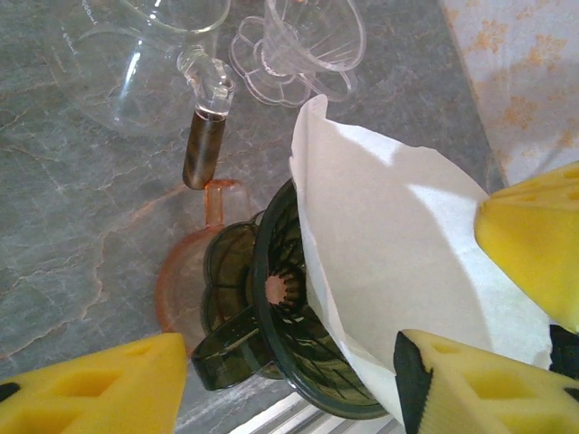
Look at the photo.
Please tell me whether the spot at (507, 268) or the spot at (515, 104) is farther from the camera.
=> the spot at (515, 104)
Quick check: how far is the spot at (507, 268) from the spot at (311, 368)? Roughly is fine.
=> 3 in
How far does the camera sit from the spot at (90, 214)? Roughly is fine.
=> 10 in
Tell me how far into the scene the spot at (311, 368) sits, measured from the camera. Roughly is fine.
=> 5 in
